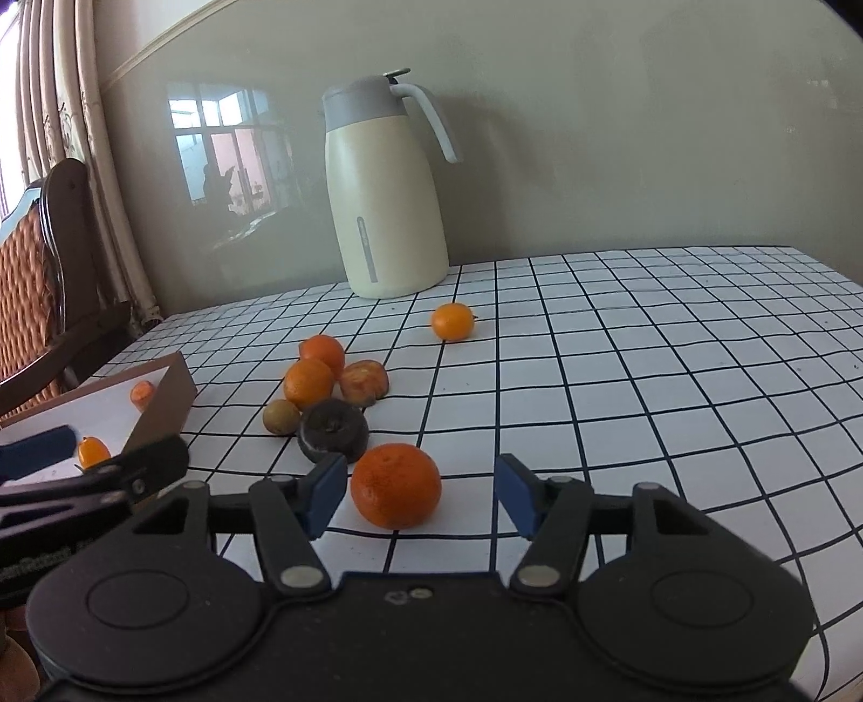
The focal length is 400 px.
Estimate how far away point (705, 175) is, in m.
0.439
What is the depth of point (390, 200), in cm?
42.3
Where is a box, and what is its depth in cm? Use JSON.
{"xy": [100, 410], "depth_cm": 32.5}
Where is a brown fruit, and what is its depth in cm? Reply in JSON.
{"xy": [364, 381], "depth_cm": 27.9}
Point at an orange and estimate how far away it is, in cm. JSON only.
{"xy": [394, 481], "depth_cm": 17.0}
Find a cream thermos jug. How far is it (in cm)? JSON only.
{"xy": [378, 174], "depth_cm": 41.0}
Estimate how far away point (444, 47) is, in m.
0.428
